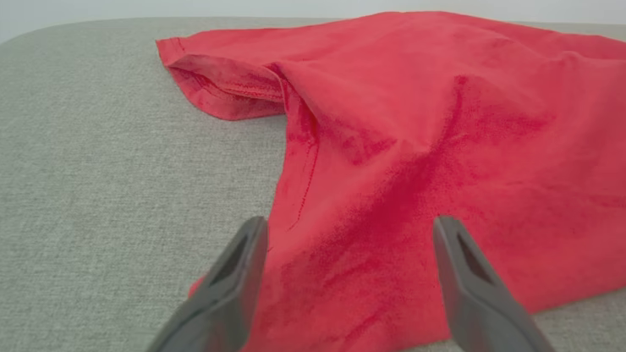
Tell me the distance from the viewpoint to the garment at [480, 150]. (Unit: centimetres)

around 20.2cm

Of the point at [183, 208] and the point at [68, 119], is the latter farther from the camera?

yes

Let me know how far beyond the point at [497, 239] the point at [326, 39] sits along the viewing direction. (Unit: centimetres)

around 15.2cm

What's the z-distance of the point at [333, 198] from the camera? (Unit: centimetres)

around 16.7cm

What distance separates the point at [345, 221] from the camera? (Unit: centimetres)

around 16.0cm

